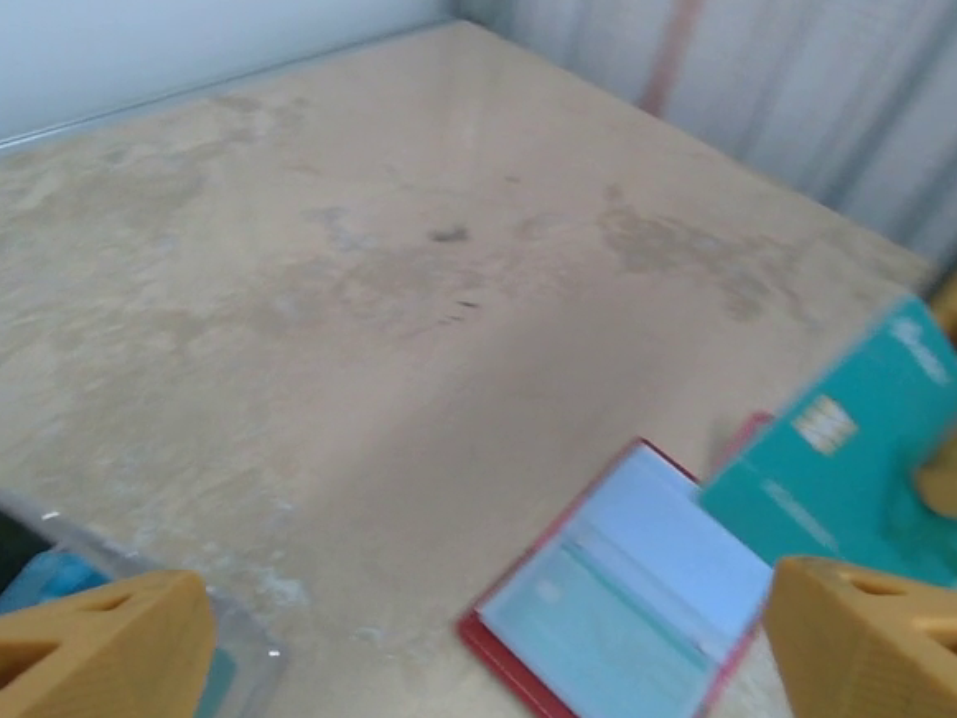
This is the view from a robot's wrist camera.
Which way should the end effector shift to line up with the teal credit card located at (x=821, y=486), left or right? Answer in a sentence.
Answer: Aligning the TCP with the teal credit card located at (x=821, y=486) requires a shift to the right.
Going 0.048 m along the direction the fingers point: short of the teal credit card located at (x=821, y=486) still? True or false?
Answer: false
